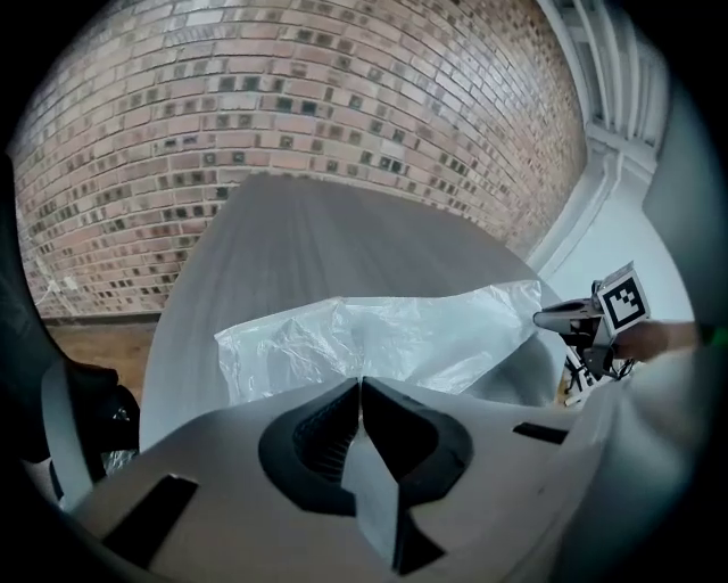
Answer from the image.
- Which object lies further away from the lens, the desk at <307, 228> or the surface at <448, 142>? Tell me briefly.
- the surface at <448, 142>
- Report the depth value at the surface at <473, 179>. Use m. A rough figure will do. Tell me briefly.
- Around 0.75 m.
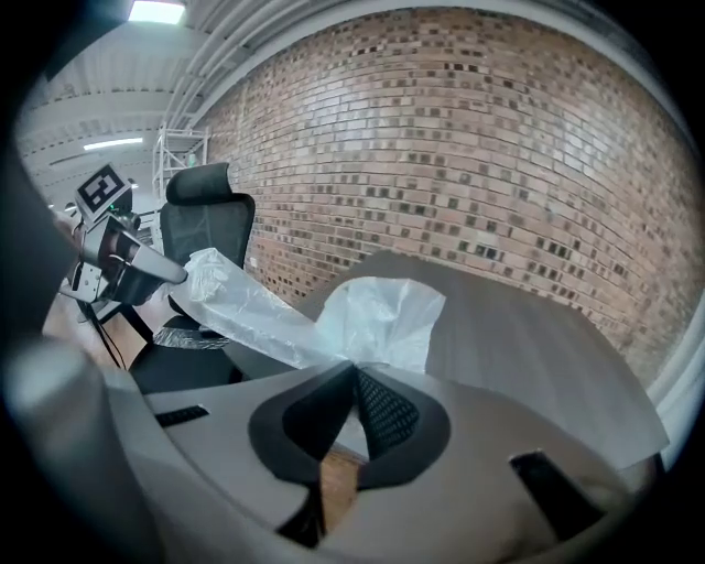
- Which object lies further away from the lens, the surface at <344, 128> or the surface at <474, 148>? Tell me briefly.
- the surface at <344, 128>
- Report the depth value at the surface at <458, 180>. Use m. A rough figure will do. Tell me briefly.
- Around 0.59 m.
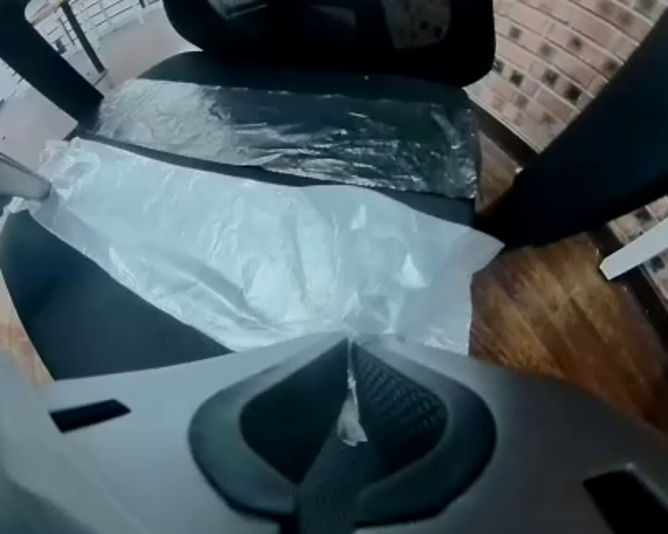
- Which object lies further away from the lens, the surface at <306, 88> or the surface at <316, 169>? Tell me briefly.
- the surface at <306, 88>
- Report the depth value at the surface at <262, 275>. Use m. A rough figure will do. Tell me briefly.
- Around 0.14 m.
